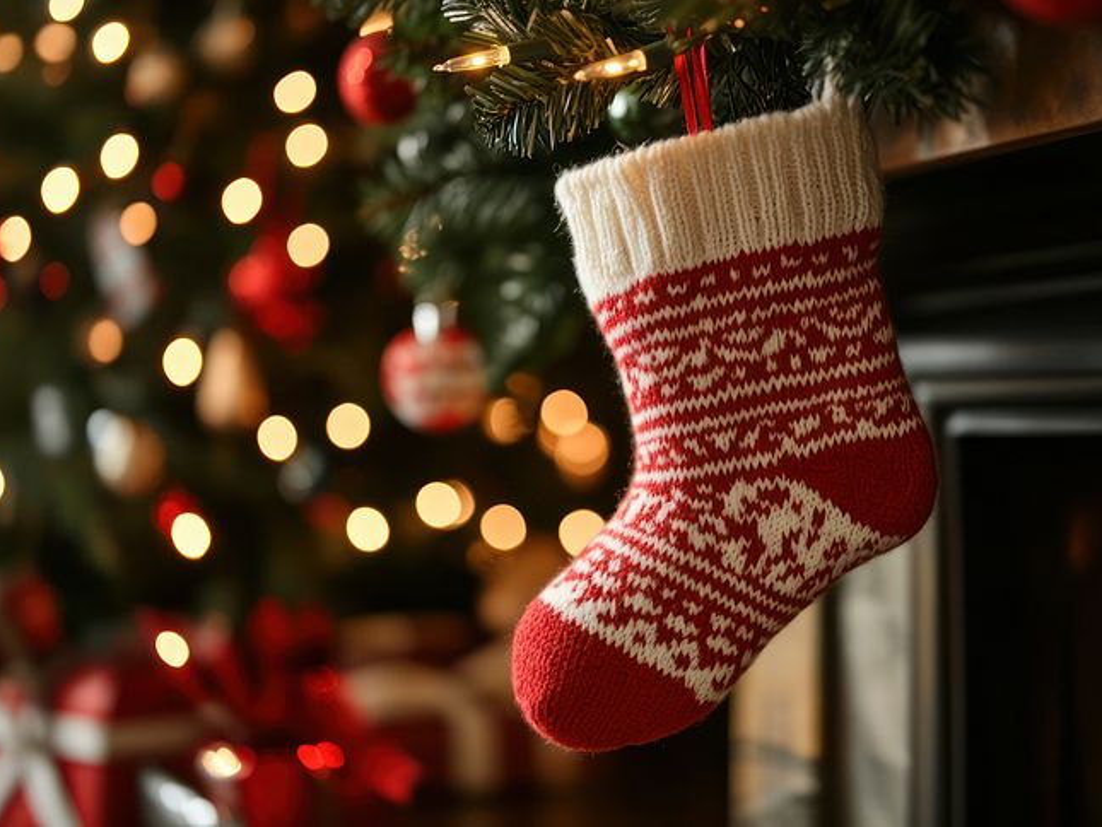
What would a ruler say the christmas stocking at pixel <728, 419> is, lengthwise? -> approx. 29.8 cm
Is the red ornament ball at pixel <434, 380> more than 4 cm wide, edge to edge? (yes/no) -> yes
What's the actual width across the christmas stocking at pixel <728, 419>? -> approx. 14.7 cm
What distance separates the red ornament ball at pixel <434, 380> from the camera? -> approx. 142.5 cm
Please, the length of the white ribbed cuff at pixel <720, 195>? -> approx. 14.2 cm
